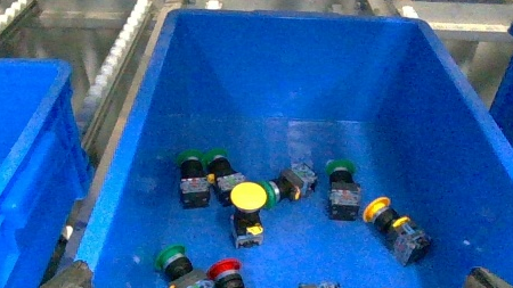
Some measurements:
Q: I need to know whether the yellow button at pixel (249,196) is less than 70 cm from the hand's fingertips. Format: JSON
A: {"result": true}
